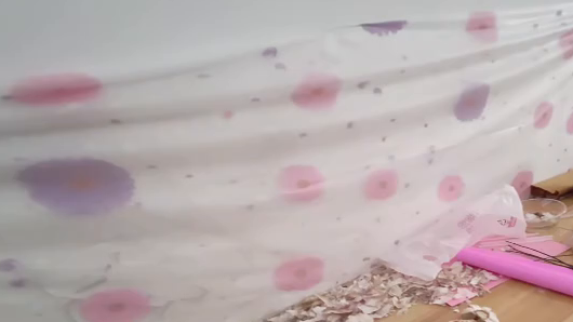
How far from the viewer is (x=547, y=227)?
0.59 meters

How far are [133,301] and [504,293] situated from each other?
54.6cm

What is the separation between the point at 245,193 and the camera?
0.54 m

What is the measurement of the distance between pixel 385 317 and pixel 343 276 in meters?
0.16

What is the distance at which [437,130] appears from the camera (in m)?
0.64

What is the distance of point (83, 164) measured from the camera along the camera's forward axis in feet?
1.58

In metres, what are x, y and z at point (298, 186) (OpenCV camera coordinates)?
(0.018, 0.049, 0.561)

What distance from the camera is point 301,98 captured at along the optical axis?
0.55 metres

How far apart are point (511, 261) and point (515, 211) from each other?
15.4cm

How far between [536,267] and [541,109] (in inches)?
20.29

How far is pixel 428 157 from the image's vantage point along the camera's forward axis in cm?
63.6

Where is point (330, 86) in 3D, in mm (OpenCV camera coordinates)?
(67, -132, 554)

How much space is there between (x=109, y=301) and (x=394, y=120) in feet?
1.76

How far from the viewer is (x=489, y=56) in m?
0.65

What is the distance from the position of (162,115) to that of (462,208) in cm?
54.7

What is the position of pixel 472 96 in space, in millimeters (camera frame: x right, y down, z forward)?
(339, -169, 648)

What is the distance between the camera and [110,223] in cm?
49.6

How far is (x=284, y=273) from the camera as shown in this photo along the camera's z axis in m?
0.58
